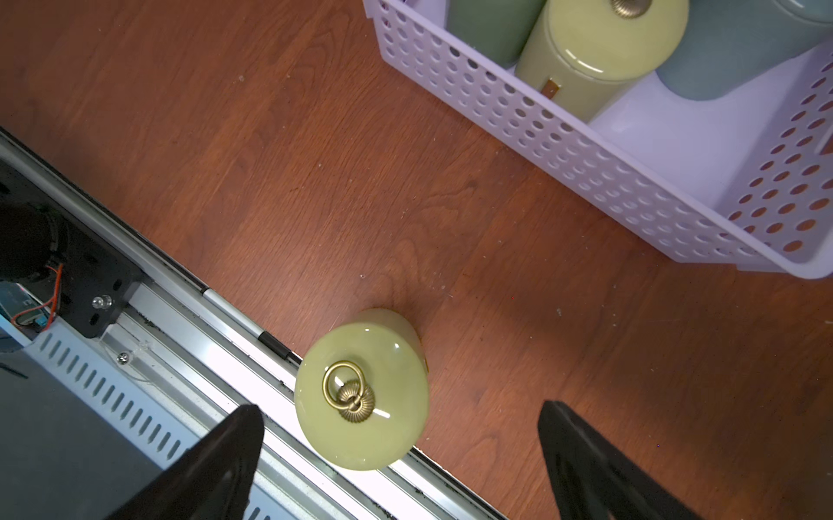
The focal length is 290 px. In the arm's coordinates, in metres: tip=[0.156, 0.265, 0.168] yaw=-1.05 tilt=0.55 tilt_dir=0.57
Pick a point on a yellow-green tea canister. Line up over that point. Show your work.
Yellow-green tea canister: at (361, 391)
Where the gripper would land: (407, 362)
Gap right in the image ≈ -0.024 m
Gap up in the image ≈ -0.012 m
Image right, in the arm's axes = (cos(yaw), sin(yaw)) = (cos(-1.05), sin(-1.05)) = (0.498, -0.867)
Image up, in the arm's axes = (-sin(yaw), cos(yaw)) = (0.867, 0.498)
Move = gap right × image right + gap up × image up = -0.024 × (0.498, -0.867) + (-0.012) × (0.867, 0.498) = (-0.022, 0.015) m
Goal = tip + move = (0.156, 0.265) + (-0.022, 0.015) = (0.134, 0.280) m
Length of the move = √((-0.022)² + 0.015²) = 0.027 m
Lined up before moving (within 0.02 m)? 0.027 ≥ 0.02, so no
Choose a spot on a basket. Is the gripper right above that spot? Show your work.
Basket: at (541, 135)
Where the gripper would land: (407, 362)
Gap right in the image ≈ 0.095 m
Gap up in the image ≈ 0.141 m
Image right, in the arm's axes = (cos(yaw), sin(yaw)) = (cos(-1.05), sin(-1.05)) = (0.498, -0.867)
Image up, in the arm's axes = (-sin(yaw), cos(yaw)) = (0.867, 0.498)
Move = gap right × image right + gap up × image up = 0.095 × (0.498, -0.867) + 0.141 × (0.867, 0.498) = (0.170, -0.012) m
Goal = tip + move = (0.156, 0.265) + (0.170, -0.012) = (0.326, 0.253) m
Length of the move = √(0.170² + (-0.012)²) = 0.170 m
Lined up (within 0.02 m)? 0.170 ≥ 0.02, so no
